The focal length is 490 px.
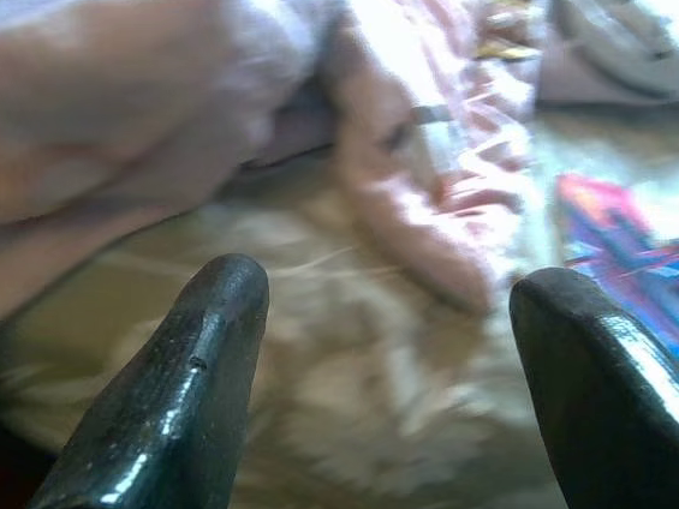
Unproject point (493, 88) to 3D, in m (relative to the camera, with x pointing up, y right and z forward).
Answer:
(0.117, 0.108, 0.340)

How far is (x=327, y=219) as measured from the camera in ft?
0.941

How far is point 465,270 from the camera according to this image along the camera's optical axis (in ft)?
0.853

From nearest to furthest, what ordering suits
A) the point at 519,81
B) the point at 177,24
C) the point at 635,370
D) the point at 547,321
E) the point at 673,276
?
the point at 635,370
the point at 547,321
the point at 177,24
the point at 673,276
the point at 519,81

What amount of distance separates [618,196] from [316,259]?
0.730ft

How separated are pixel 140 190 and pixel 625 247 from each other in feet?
0.943

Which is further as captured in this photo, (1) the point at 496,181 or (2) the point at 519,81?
(2) the point at 519,81

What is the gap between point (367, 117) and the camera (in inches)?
11.16

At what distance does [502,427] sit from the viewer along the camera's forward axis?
0.250 meters

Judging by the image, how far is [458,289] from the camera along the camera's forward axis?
0.263 m

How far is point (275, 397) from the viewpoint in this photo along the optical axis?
0.847 ft

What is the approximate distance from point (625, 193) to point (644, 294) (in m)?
0.096

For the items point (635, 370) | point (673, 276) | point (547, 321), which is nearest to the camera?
point (635, 370)

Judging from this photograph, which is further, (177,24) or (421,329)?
(421,329)

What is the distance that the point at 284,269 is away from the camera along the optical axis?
10.58 inches

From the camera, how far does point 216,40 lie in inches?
8.14

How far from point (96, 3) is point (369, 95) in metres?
0.141

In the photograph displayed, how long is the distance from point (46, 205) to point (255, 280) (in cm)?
18.9

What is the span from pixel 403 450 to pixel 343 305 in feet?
0.275

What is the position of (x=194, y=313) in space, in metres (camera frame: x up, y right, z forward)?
(-0.009, -0.022, 0.075)

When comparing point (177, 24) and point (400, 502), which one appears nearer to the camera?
point (177, 24)

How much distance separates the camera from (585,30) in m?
0.386

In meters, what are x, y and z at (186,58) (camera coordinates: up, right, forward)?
(0.082, -0.064, 0.206)
